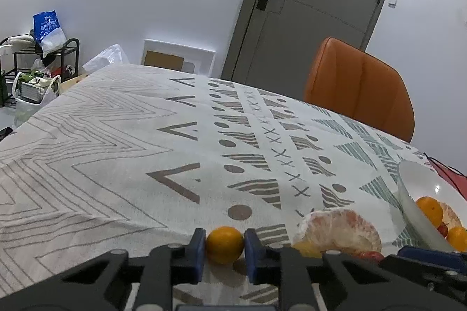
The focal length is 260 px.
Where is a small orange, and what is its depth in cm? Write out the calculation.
Pixel: (224, 243)
Endpoints: (224, 226), (224, 264)
Size in pixels = 264 − 226 = 38 px
Physical size ≈ 2.1 cm
Distance from the camera = focal length × physical size / size in pixels = 260 × 2.1 / 38 = 14.4 cm
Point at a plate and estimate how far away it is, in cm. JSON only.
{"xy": [417, 181], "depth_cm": 30.8}
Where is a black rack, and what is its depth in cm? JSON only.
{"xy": [66, 50], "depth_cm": 129.9}
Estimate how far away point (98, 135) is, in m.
0.23
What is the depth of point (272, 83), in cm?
163.0
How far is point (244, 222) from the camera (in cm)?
19.2
